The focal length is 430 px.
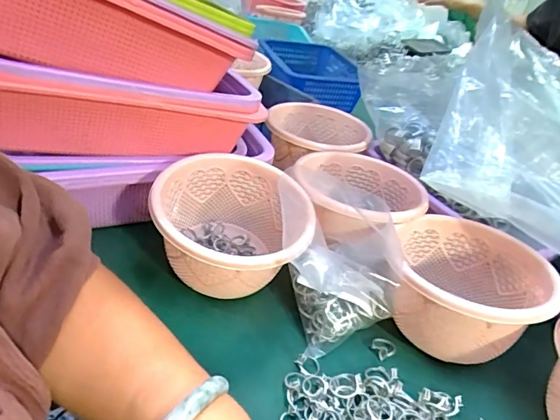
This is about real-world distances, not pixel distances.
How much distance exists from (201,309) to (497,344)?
0.259m

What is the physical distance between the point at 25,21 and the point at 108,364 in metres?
0.261

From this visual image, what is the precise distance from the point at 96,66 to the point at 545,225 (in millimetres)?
425

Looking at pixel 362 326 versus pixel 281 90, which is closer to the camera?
pixel 362 326

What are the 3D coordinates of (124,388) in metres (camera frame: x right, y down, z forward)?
(-0.084, 0.097, 0.234)

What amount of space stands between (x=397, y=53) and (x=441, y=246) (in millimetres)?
820

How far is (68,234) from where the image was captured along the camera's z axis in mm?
262

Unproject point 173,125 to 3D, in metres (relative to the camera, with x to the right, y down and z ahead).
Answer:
(-0.104, -0.082, 0.420)

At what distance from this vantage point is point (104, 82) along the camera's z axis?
0.356 m

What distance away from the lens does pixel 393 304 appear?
39.7 cm

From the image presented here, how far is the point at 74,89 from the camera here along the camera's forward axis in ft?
1.143

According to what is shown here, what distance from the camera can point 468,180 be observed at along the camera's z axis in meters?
0.410

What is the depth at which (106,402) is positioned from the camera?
0.236 meters

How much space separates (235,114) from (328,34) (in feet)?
2.572

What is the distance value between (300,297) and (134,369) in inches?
7.68

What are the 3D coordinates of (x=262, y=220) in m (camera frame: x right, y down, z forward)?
(-0.020, 0.011, 0.472)

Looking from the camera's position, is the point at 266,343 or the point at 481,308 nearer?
the point at 481,308

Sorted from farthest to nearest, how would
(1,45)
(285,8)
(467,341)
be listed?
(285,8) → (467,341) → (1,45)

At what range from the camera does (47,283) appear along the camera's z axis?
24.5 cm

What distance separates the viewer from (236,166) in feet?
1.480

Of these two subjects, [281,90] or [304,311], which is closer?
[304,311]

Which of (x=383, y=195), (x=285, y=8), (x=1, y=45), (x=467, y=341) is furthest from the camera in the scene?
(x=285, y=8)

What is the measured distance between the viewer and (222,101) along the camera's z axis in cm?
41.7
